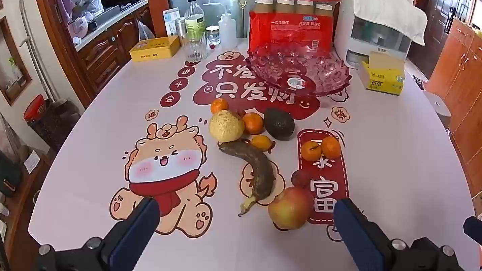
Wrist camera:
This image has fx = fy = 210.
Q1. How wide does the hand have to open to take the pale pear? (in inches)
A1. 2.5

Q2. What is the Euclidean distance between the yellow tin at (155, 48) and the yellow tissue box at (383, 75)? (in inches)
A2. 30.2

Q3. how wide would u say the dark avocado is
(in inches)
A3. 2.6

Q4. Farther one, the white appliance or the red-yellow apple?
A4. white appliance

